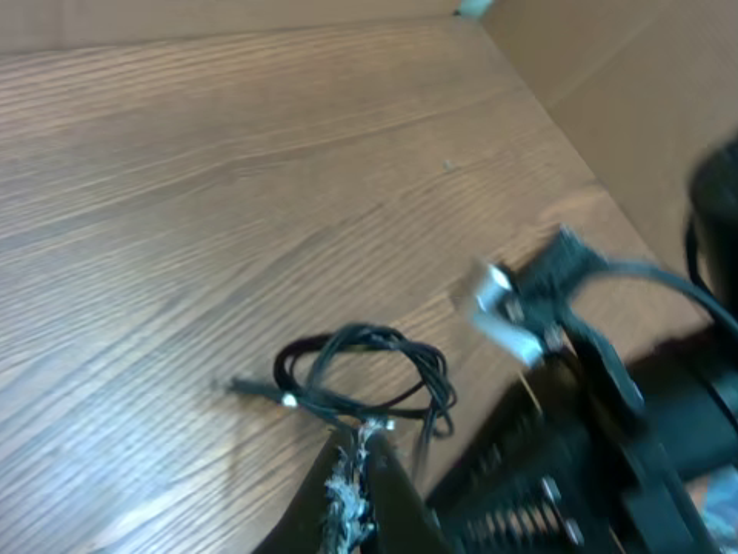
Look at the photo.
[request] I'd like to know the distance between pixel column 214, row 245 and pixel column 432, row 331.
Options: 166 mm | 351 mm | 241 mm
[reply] 241 mm
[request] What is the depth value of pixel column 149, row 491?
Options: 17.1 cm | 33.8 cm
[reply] 33.8 cm
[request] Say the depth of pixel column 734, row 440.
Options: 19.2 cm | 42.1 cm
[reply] 19.2 cm
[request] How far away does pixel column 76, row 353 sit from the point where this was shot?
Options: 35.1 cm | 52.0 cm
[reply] 35.1 cm
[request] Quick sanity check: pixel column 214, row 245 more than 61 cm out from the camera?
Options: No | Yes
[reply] No
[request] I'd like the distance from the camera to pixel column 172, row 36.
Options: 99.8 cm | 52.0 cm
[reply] 52.0 cm
